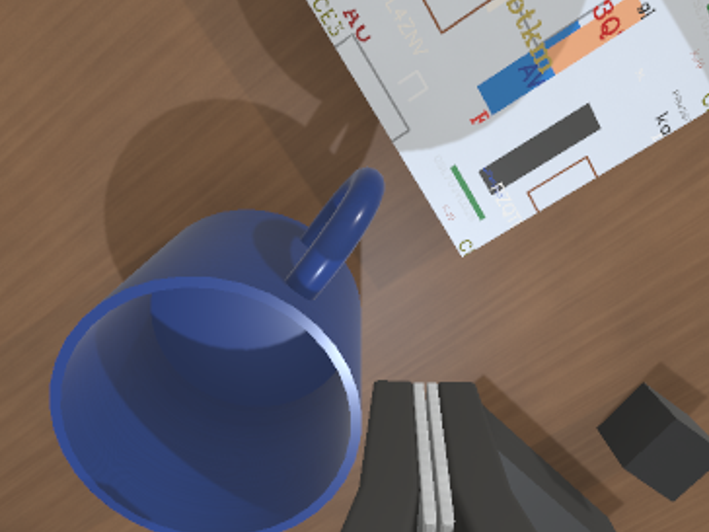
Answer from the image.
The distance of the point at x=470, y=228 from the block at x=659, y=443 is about 4.4 in.
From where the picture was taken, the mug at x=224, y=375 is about 9.5 in away.
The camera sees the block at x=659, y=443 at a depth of 8.7 in.
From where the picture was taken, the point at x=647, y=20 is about 7.4 in away.
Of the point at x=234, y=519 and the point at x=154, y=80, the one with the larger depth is the point at x=154, y=80.
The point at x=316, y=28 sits 8.1 in from the camera.
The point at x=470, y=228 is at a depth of 8.2 in.
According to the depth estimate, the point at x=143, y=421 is 8.0 in from the camera.
